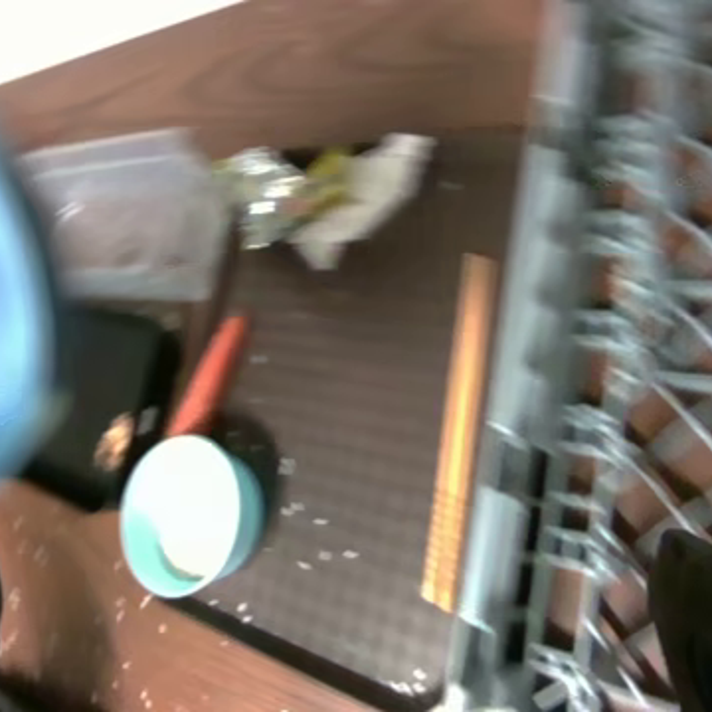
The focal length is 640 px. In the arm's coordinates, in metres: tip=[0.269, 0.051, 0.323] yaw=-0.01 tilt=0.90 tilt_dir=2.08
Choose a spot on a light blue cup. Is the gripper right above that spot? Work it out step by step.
Light blue cup: pixel (186, 453)
Going straight down, the gripper lands at: (640, 571)
Error right in the image ≈ -0.317 m
Error up in the image ≈ 0.087 m
Image right, in the arm's axes = (cos(yaw), sin(yaw)) = (cos(-0.01), sin(-0.01)) = (1.000, -0.010)
Image up, in the arm's axes = (-sin(yaw), cos(yaw)) = (0.010, 1.000)
Move = error right × image right + error up × image up = -0.317 × (1.000, -0.010) + 0.087 × (0.010, 1.000) = (-0.316, 0.090) m
Goal = tip + move = (0.269, 0.051) + (-0.316, 0.090) = (-0.047, 0.141) m
Length of the move = √((-0.316)² + 0.090²) = 0.329 m
Lined up (within 0.02 m)? 0.329 ≥ 0.02, so no
